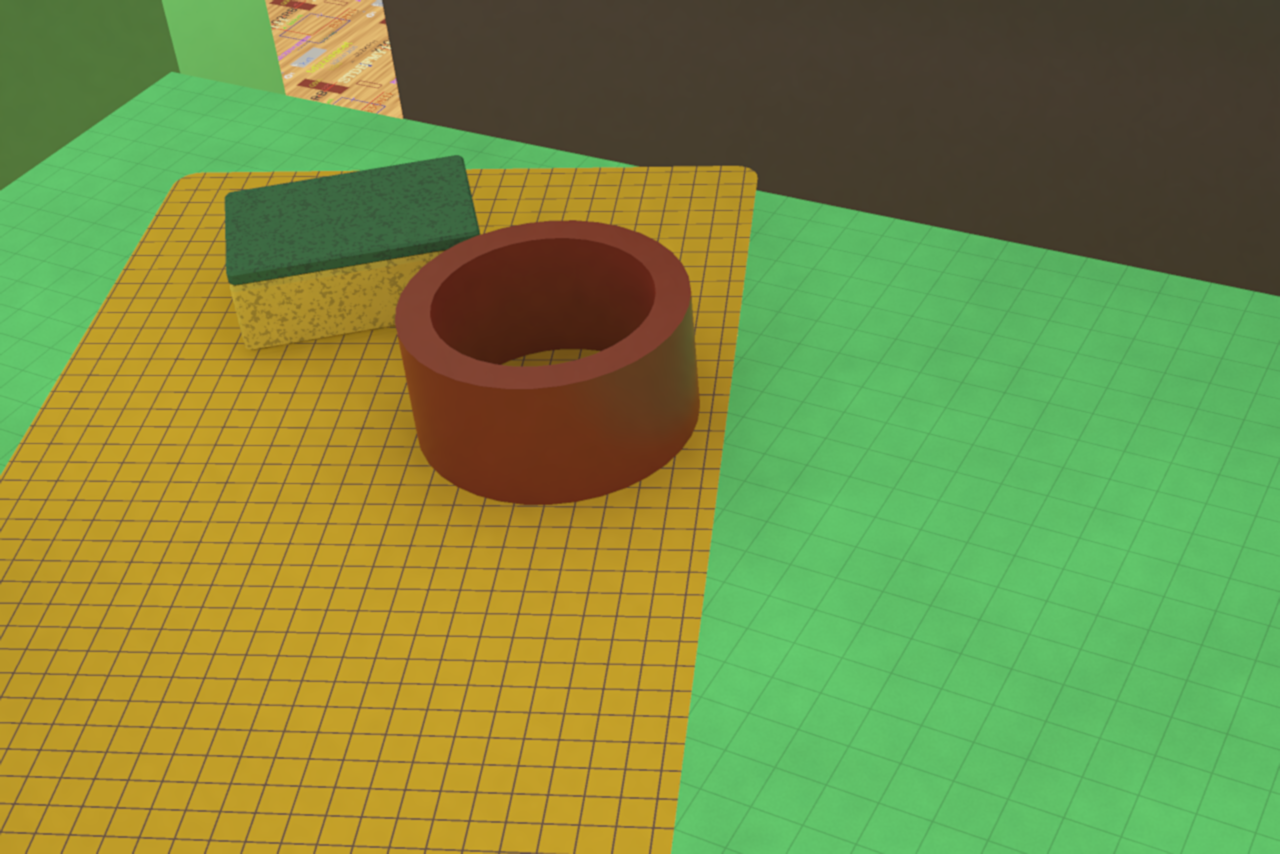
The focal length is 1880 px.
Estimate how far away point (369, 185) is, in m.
0.722
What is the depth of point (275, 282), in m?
0.686
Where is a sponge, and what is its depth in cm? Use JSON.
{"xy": [339, 247], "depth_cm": 68.8}
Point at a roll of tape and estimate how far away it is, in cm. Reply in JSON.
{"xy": [561, 407], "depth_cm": 59.5}
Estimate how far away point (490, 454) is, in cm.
61.0
